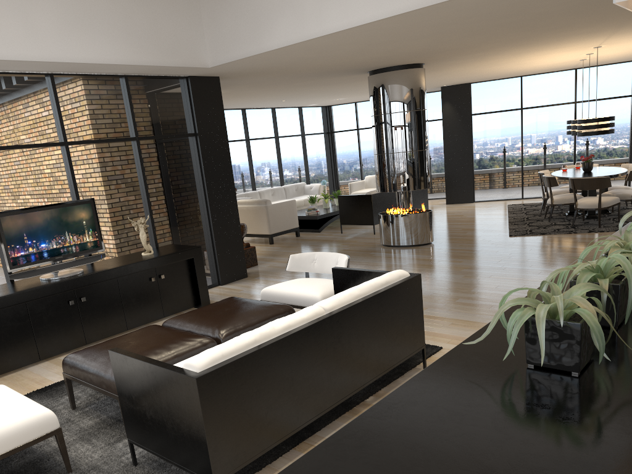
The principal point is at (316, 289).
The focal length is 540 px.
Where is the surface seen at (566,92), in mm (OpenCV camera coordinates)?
(5482, -4301, 11935)

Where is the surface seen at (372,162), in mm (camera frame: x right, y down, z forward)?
(1548, -3487, 14934)

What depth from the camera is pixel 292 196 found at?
1367 centimetres

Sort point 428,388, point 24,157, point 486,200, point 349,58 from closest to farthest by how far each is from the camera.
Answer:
1. point 428,388
2. point 24,157
3. point 349,58
4. point 486,200

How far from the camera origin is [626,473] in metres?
1.03

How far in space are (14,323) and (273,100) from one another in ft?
26.6

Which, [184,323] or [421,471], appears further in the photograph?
[184,323]

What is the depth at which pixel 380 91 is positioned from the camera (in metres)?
8.27

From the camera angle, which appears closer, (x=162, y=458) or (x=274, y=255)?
(x=162, y=458)

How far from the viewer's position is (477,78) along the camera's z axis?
38.1 ft

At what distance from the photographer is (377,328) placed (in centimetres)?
361

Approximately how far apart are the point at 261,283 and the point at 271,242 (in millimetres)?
3077

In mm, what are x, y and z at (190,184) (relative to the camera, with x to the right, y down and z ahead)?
(-1639, -1362, 7110)

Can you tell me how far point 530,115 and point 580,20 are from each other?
6729 millimetres

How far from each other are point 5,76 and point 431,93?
10875 millimetres

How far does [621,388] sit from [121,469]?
9.10 ft

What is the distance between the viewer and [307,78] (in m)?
8.35

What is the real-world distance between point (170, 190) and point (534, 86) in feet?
29.8

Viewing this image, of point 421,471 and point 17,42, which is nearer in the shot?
point 421,471

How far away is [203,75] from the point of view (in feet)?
22.8

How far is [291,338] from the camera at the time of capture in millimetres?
2983

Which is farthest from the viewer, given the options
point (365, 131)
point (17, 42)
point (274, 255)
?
point (365, 131)

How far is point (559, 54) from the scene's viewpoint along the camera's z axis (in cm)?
882
